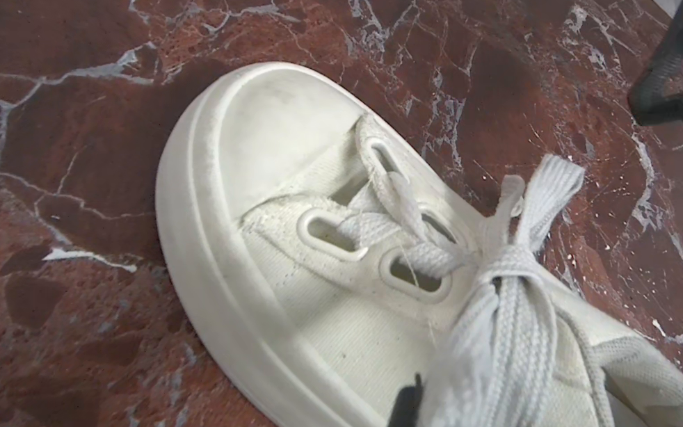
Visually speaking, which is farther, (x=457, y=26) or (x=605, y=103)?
(x=605, y=103)

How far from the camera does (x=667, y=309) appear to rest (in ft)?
0.869

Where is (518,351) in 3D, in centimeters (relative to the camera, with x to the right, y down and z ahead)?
(4.8, 3.4, 12.4)

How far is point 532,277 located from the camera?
132mm

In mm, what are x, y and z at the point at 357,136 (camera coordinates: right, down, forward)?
(7, -28, 177)

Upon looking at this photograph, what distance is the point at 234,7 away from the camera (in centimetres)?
25.7

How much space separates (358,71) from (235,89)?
0.113 metres

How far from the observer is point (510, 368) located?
12.4 centimetres

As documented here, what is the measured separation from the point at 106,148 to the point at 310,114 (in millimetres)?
85

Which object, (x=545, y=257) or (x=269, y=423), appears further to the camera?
(x=545, y=257)

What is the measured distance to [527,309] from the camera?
0.419ft

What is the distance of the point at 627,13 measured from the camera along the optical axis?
1.447ft

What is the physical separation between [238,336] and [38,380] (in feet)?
0.190

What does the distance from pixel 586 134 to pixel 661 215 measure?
7.5cm

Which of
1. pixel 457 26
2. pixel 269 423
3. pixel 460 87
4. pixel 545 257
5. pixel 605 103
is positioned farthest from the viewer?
pixel 605 103

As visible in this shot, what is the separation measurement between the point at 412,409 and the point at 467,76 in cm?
25.2

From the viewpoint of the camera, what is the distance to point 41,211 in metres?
0.187

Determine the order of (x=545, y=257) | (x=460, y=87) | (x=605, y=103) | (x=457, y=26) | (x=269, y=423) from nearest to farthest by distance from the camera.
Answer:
(x=269, y=423)
(x=545, y=257)
(x=460, y=87)
(x=457, y=26)
(x=605, y=103)

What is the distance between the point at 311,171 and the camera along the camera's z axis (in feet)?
0.552

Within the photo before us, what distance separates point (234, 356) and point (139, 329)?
0.035m

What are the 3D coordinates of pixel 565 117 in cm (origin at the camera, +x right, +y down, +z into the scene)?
(16.4, -6.5, 31.6)

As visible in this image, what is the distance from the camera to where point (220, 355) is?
0.575ft

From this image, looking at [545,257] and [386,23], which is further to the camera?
[386,23]
